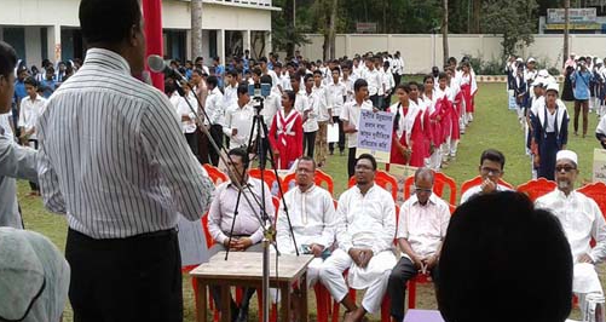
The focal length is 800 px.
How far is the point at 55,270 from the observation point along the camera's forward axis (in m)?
1.88

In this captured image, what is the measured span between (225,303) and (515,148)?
11.9 meters

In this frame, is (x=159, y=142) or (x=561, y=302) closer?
(x=561, y=302)

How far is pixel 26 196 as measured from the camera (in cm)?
1164

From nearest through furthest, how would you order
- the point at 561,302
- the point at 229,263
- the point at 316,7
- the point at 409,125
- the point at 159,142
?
the point at 561,302, the point at 159,142, the point at 229,263, the point at 409,125, the point at 316,7

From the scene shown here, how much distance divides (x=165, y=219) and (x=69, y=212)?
1.19 ft

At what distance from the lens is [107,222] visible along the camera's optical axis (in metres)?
2.91

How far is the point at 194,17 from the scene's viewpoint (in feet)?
70.1

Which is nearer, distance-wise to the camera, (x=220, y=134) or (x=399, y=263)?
(x=399, y=263)

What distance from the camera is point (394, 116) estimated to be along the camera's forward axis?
1062cm

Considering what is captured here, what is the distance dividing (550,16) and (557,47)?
4184mm

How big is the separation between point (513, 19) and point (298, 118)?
3087 centimetres

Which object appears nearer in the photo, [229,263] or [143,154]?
[143,154]

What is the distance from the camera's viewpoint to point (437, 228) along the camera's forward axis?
6470 millimetres

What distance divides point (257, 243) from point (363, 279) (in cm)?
96

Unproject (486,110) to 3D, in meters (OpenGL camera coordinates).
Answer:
(5.60, 1.53, -24.19)

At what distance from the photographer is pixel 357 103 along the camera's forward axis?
12.1 metres

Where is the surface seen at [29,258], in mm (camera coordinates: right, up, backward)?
(-596, -213, -1781)

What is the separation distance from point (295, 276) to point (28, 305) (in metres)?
2.96

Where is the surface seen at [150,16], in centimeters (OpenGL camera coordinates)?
(-78, 74, -419)

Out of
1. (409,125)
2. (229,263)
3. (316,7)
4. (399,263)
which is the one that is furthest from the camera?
(316,7)

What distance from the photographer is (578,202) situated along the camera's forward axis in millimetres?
6326

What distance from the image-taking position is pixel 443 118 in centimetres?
1383
